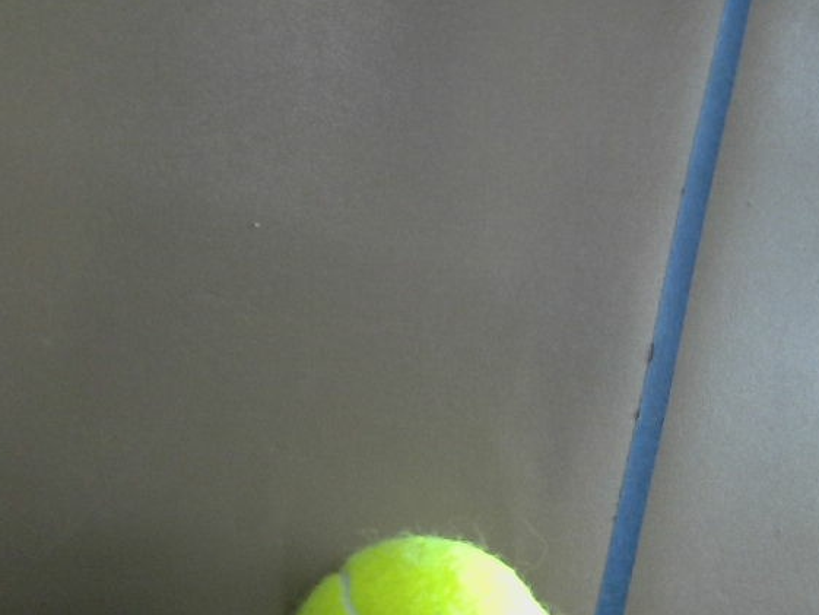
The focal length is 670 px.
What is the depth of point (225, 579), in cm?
19.1
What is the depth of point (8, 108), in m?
0.180
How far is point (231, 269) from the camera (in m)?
0.194
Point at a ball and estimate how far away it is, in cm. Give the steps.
Location: (415, 598)
Opposite edges: (307, 598), (535, 598)
Size in the image = 535 - 307 = 228 px
True size ≈ 5.3 cm
Distance = focal length × true size / size in the image = 670 × 5.3 / 228 = 15.6 cm
